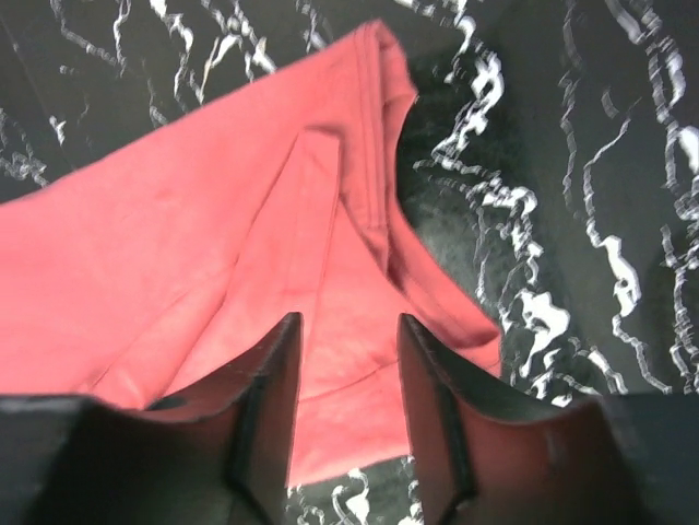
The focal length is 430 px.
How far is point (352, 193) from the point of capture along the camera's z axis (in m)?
0.256

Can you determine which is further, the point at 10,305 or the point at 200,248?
the point at 10,305

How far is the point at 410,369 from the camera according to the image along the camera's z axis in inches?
4.59

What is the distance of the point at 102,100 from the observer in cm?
26.1

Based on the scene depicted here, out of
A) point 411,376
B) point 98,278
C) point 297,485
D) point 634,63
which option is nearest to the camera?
point 411,376

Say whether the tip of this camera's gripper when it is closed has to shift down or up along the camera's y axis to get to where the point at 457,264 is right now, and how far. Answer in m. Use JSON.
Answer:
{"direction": "up", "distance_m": 0.021}

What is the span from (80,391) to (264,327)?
0.466 ft

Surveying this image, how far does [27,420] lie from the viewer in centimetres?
3.3

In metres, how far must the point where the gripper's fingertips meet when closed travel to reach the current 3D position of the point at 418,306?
0.125

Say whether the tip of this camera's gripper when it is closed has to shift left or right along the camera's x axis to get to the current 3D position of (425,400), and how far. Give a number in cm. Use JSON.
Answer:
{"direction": "right", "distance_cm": 1.7}

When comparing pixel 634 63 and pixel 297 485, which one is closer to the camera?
pixel 634 63

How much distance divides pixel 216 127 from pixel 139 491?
23.9 centimetres

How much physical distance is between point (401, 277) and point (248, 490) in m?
0.203

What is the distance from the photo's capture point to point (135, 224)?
0.267 metres

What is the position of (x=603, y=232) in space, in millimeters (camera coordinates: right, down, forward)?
(154, -21, 261)

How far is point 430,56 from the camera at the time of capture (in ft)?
0.807

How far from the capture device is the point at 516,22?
0.788ft

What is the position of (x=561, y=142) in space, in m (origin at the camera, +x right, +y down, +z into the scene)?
(0.123, -0.074, 0.252)

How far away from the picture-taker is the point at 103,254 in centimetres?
27.3

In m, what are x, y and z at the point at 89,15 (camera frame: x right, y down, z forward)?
(-0.158, -0.149, 0.251)

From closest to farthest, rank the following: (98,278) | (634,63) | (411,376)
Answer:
(411,376) → (634,63) → (98,278)

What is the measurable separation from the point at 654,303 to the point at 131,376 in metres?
0.344

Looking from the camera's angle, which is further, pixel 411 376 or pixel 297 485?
pixel 297 485

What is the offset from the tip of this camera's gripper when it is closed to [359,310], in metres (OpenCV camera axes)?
(0.006, 0.008, 0.124)

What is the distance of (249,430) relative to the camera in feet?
0.238

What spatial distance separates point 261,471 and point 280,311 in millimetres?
192
